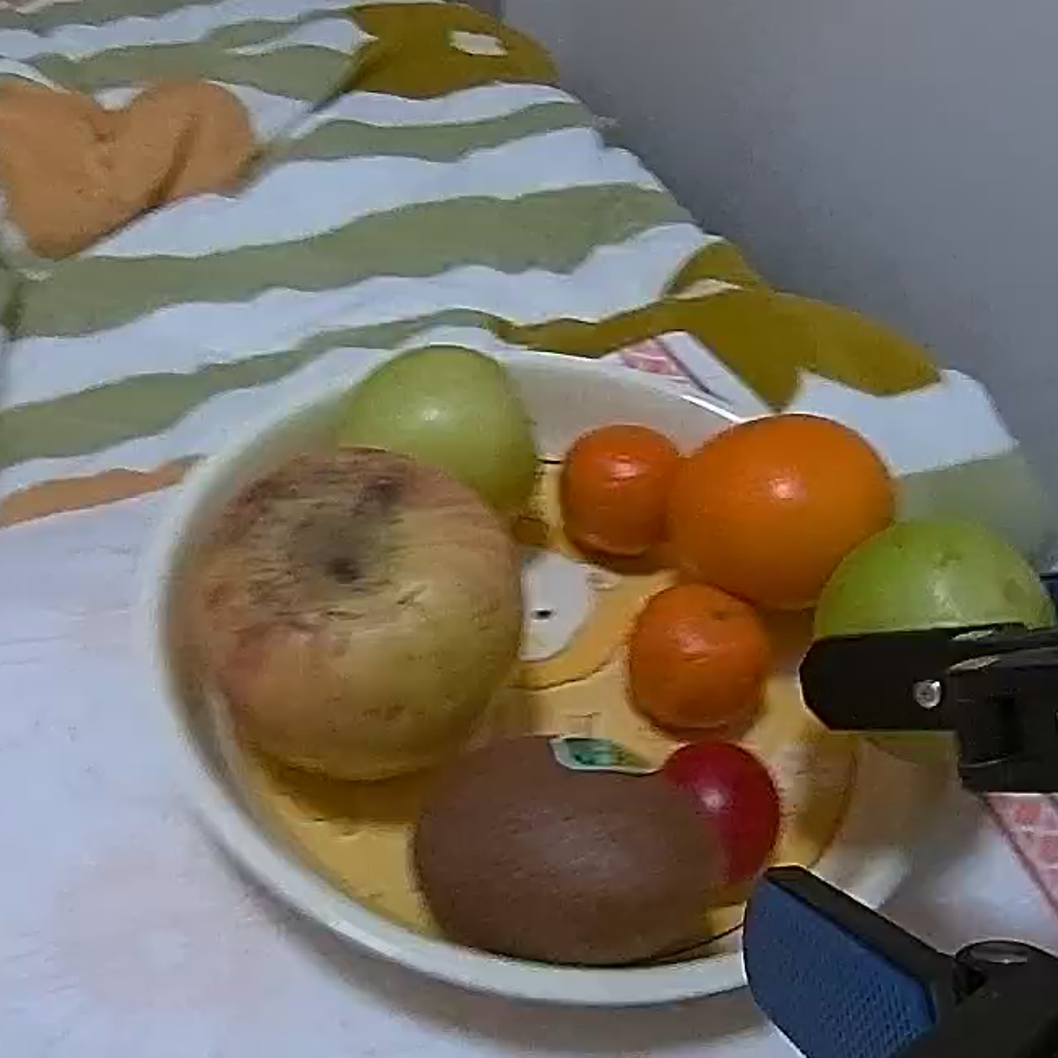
Q: In a selfie-style mirrored version of this photo, is the red cherry tomato @ (731,786) on the right side?
A: no
Q: Which way should the gripper drift, right or left, to steer clear of the red cherry tomato @ (731,786)?
A: left
